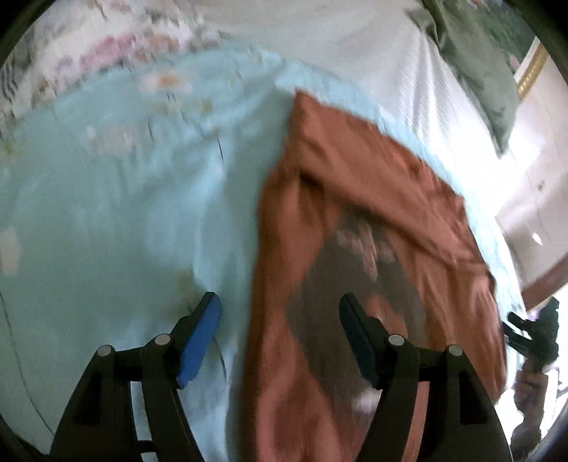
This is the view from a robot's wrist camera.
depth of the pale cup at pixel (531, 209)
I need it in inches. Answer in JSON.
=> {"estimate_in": null}
Compute the norm of the vector from the surface at (256, 241) to the surface at (301, 312). I need it in inches. Answer in JSON.
=> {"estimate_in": 2.3}
Does the surface at (163, 196) lie farther from the camera than the surface at (263, 98)? Answer in JSON.
=> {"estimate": false}
Give the pixel coordinates of a light blue floral bedspread. Answer in JSON.
=> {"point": [106, 213]}
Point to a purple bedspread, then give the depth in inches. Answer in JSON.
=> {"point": null, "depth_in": null}
